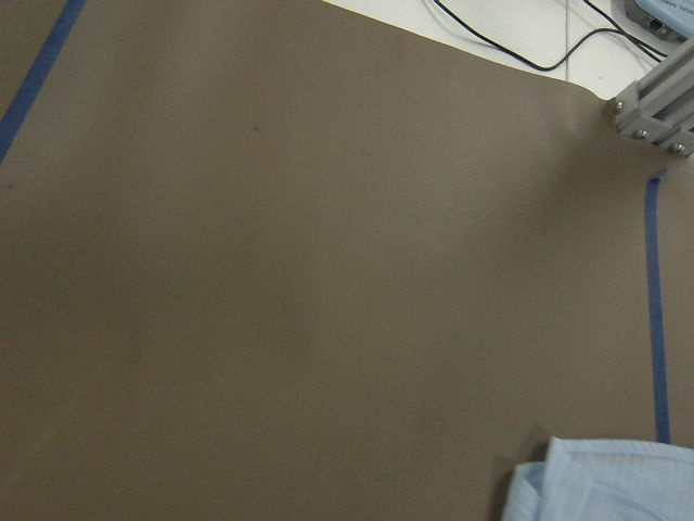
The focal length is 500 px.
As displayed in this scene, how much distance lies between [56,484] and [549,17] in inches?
24.44

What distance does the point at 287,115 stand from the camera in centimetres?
30.6

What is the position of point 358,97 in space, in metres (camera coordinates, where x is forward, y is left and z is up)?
(0.325, -0.007, 0.107)

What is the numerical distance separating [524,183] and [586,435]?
0.160 meters

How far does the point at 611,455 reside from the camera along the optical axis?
285 millimetres

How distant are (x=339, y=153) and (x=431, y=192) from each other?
62 millimetres

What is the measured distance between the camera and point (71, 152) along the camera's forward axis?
0.264 meters

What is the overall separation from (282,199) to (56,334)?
0.131m

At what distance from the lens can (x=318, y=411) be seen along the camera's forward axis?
25.1 centimetres

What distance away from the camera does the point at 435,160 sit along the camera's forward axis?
1.063ft

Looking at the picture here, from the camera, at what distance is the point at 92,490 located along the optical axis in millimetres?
216

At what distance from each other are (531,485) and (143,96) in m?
0.301

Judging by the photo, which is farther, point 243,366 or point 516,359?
point 516,359

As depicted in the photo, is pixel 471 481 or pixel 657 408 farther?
pixel 657 408

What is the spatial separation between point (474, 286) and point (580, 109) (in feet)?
0.582

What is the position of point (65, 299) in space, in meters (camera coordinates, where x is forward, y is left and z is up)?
(0.239, 0.134, -0.017)

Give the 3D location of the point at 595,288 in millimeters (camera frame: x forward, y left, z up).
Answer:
(322, -158, -16)

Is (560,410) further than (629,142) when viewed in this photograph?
No

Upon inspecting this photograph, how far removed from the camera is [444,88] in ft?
1.137

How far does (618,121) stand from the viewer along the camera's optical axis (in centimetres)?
36.8

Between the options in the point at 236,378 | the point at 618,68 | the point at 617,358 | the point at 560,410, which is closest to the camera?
the point at 236,378

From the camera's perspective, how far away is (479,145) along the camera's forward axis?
0.338 meters

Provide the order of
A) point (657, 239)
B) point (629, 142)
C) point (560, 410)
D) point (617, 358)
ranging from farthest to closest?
point (629, 142) > point (657, 239) > point (617, 358) > point (560, 410)
